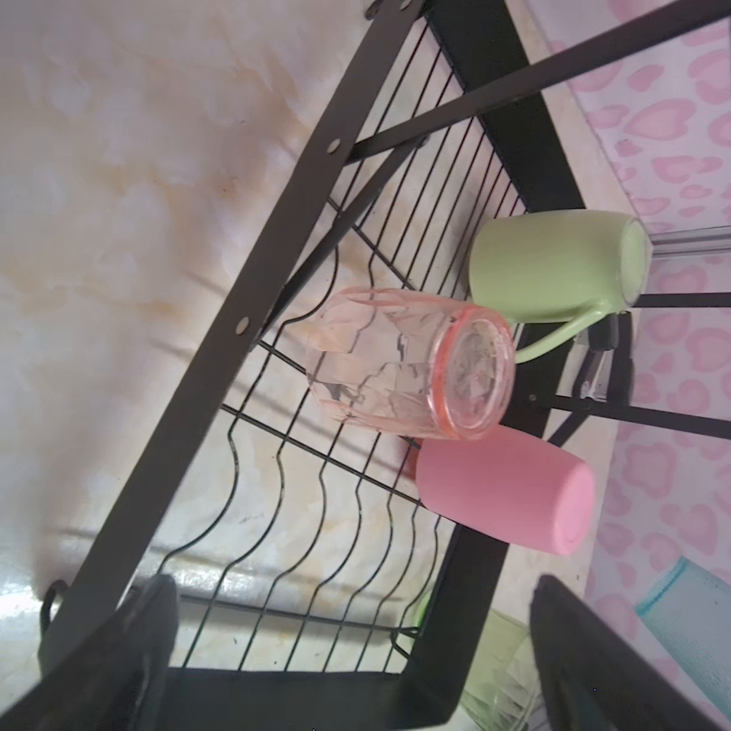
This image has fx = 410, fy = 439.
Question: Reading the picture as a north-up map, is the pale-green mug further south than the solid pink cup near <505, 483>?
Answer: no

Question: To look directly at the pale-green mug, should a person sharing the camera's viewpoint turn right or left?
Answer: right

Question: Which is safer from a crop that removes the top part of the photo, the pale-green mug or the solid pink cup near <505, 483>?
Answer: the solid pink cup

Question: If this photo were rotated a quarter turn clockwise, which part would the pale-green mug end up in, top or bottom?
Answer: bottom

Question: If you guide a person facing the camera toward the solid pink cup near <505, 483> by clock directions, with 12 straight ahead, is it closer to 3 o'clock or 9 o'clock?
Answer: 9 o'clock

